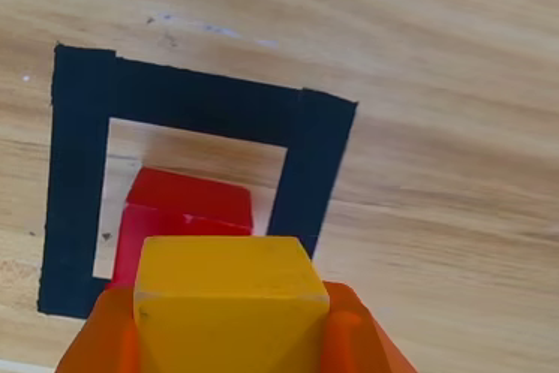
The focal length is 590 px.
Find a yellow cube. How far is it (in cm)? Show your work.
Pixel: (228, 307)
Edge pixels: (140, 341), (321, 341)
Size in pixels = 321 - 140 = 181 px
Physical size ≈ 3.9 cm
Distance from the camera = focal length · physical size / size in pixels = 590 · 3.9 / 181 = 12.7 cm
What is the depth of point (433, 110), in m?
0.20
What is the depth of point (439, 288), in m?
0.23
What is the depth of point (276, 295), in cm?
12.4
